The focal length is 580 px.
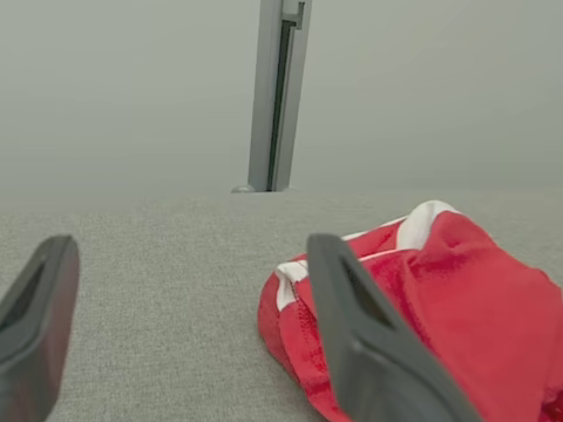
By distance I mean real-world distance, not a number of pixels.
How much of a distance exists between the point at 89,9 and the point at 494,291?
24.07 inches

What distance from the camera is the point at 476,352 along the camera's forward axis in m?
0.270

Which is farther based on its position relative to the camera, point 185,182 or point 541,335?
point 185,182

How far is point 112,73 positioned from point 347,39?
0.322 m

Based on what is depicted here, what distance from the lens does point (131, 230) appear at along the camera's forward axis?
0.429 meters

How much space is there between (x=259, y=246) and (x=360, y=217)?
0.107 m

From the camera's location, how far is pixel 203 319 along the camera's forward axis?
1.082ft

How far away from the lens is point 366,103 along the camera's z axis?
0.845 meters

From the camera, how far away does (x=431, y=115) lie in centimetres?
87.5

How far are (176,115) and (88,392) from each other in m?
0.574

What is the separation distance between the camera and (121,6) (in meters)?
0.715

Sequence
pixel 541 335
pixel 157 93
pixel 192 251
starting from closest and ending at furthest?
pixel 541 335 < pixel 192 251 < pixel 157 93

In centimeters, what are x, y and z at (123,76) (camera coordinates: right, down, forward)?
(-21.2, -18.1, 75.5)

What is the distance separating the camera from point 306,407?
279 mm

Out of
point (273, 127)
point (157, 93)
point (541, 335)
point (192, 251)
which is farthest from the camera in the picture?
point (273, 127)

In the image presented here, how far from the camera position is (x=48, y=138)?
768mm

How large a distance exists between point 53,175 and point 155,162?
5.80 inches

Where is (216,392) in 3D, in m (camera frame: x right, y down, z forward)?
(-0.032, 0.089, 0.279)

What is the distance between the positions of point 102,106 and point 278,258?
18.48 inches

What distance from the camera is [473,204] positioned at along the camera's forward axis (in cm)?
54.2

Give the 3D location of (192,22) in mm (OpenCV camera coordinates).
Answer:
(-117, -247, 746)

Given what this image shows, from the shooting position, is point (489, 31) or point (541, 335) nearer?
point (541, 335)
